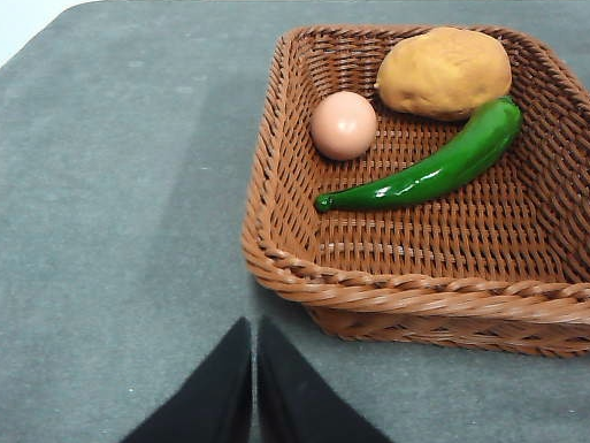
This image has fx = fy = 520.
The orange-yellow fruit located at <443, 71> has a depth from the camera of 13.9 in.
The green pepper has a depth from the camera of 12.0 in.
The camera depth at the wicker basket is 7.8 in.
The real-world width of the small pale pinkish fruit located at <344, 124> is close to 1.7 in.
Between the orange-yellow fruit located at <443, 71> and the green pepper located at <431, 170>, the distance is 3.5 in.
